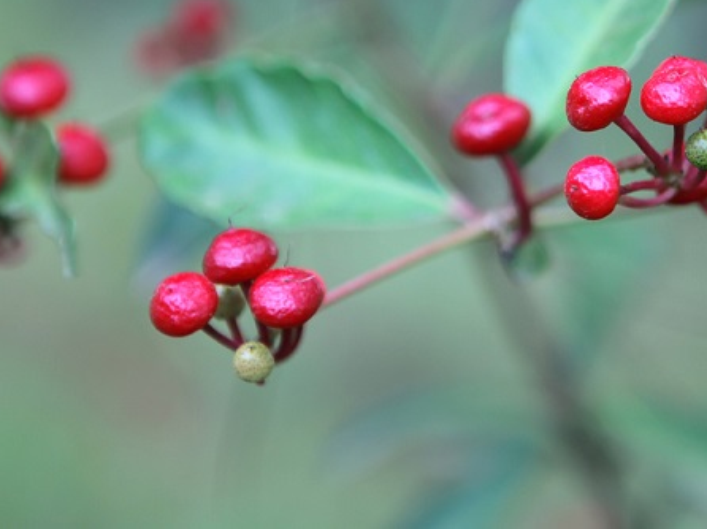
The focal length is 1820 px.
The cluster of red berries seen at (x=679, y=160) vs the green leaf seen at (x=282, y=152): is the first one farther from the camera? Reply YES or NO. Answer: NO
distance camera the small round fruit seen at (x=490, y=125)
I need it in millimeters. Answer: 154mm
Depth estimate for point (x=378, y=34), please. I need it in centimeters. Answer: 23.1cm
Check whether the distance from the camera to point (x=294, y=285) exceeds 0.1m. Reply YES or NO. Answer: YES
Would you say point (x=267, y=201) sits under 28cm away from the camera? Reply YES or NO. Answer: YES
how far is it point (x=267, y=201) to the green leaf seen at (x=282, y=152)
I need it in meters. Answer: 0.006m
